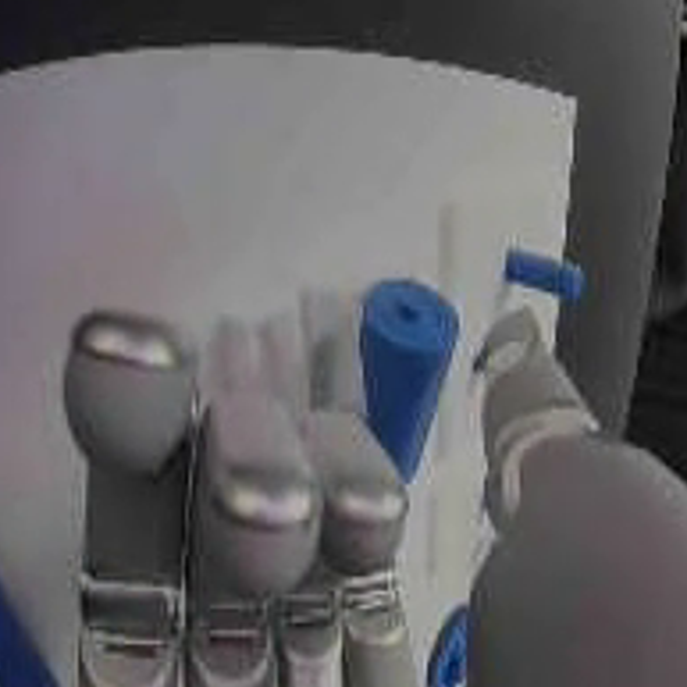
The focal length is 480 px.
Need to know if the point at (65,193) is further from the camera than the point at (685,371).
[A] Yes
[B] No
B
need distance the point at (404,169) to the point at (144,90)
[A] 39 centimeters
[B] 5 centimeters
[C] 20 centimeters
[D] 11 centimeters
D
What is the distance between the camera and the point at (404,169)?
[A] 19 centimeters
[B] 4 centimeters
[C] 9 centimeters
A
